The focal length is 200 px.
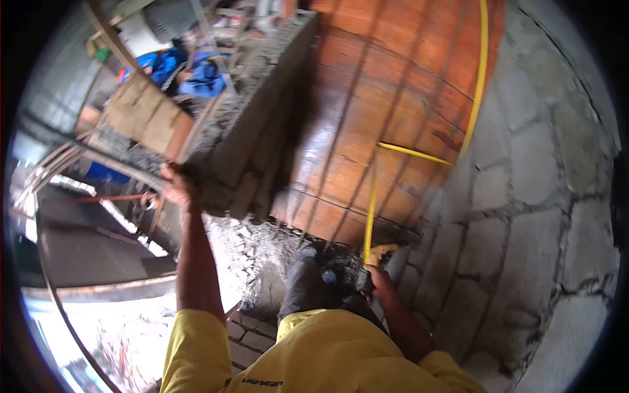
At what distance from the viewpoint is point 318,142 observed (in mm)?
999

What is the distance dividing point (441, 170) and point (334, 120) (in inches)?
23.18

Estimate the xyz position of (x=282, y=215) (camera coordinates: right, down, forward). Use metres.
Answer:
(-0.235, 0.082, 1.284)

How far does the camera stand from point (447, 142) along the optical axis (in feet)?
2.706

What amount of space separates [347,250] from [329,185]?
499 mm

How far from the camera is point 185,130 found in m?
1.852

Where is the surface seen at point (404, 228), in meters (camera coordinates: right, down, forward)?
(0.507, 0.155, 1.119)

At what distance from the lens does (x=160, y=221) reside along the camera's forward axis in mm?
1849

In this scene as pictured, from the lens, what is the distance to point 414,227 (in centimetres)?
106.2

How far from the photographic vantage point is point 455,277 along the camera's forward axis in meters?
0.571

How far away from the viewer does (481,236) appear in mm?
526

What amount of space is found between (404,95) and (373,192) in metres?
0.482

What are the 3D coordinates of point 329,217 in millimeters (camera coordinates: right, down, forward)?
(59, 88, 1179)

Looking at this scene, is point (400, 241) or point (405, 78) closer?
point (405, 78)

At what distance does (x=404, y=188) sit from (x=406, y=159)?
6.66 inches

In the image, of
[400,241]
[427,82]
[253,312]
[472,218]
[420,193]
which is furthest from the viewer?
[253,312]

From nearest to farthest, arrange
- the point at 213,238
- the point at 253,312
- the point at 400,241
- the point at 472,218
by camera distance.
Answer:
the point at 472,218 < the point at 400,241 < the point at 253,312 < the point at 213,238

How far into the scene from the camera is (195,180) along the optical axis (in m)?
0.411

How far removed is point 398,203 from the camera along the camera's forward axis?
104.6cm

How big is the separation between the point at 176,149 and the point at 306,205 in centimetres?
193.5

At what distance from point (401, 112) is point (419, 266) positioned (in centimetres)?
73.9

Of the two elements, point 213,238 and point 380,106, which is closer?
point 380,106
